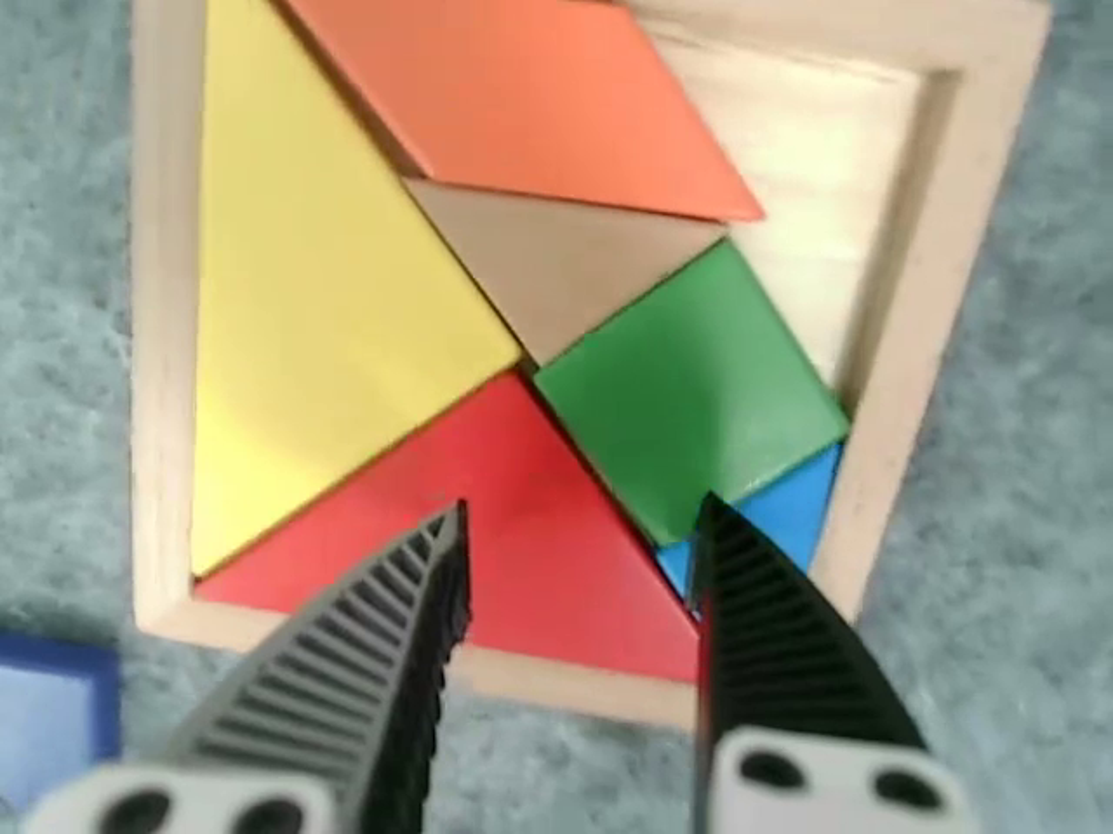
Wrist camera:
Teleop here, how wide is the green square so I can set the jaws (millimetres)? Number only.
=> 32
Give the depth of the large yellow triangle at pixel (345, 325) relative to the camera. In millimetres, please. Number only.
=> 108
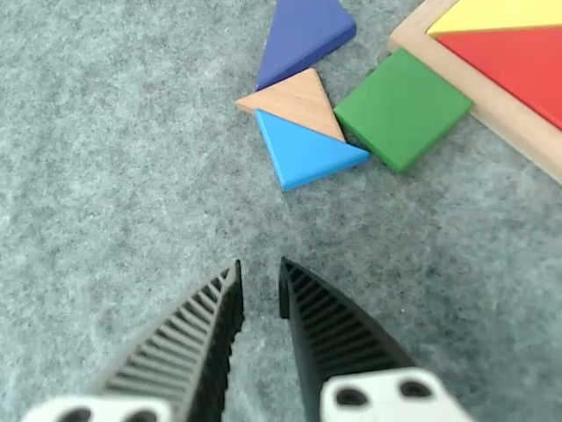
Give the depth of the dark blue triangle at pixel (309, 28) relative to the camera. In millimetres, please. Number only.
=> 160
